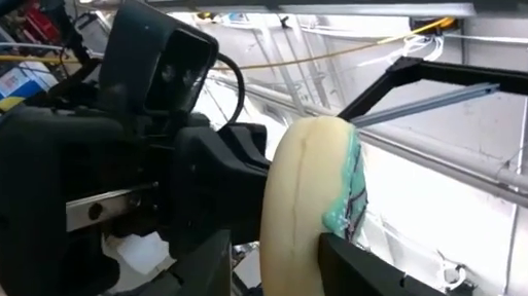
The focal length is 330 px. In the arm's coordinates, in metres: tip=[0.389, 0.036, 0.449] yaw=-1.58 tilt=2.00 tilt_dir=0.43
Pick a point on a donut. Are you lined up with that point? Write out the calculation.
Donut: at (304, 226)
Going straight down, the gripper lands at: (280, 246)
Gap right in the picture ≈ 0.002 m
Gap up in the picture ≈ -0.003 m
Picture right, in the arm's axes = (cos(yaw), sin(yaw)) = (cos(-1.58), sin(-1.58)) = (-0.009, -1.000)
Picture up, in the arm's axes = (-sin(yaw), cos(yaw)) = (1.000, -0.009)
Move = gap right × picture right + gap up × picture up = 0.002 × (-0.009, -1.000) + (-0.003) × (1.000, -0.009) = (-0.003, -0.002) m
Target = tip + move = (0.389, 0.036) + (-0.003, -0.002) = (0.386, 0.034) m
Length of the move = √((-0.003)² + (-0.002)²) = 0.004 m
Lined up (within 0.02 m)? 0.004 < 0.02, so yes
